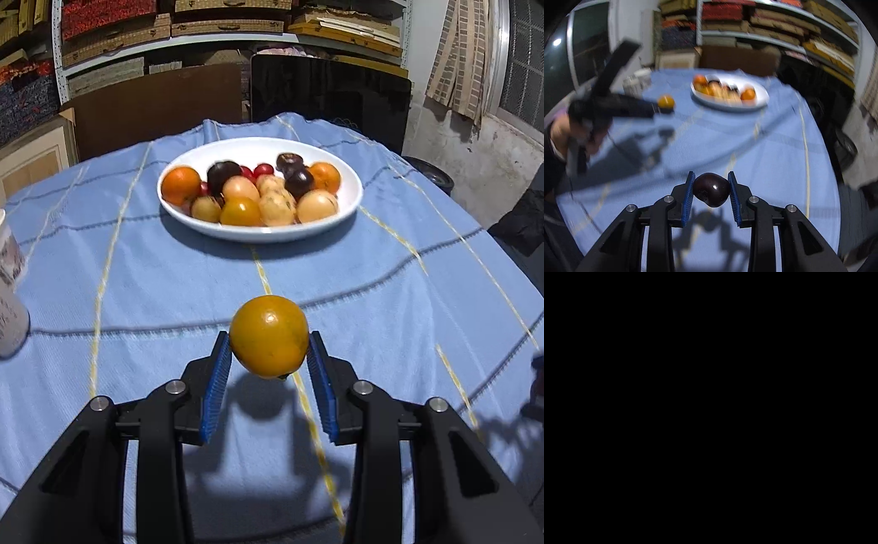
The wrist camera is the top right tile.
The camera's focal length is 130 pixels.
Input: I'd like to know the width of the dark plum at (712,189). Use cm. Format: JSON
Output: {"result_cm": 3.1}
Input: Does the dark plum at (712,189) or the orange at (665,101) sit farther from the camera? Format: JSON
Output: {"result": "orange"}
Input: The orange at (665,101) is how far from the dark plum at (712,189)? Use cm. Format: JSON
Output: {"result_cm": 18.4}
